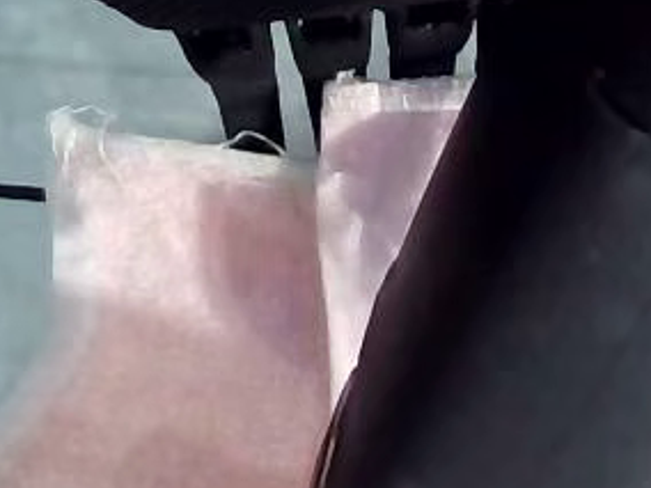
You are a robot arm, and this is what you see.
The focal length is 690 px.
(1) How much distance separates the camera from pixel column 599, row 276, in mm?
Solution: ~50 mm.
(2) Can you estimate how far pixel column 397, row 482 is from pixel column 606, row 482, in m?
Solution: ~0.02 m.
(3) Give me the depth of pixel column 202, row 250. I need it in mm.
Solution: ~229 mm.
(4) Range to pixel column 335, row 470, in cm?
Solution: ~8 cm.
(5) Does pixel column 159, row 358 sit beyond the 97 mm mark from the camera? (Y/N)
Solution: Y.
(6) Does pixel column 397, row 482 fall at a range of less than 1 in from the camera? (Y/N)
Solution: N.
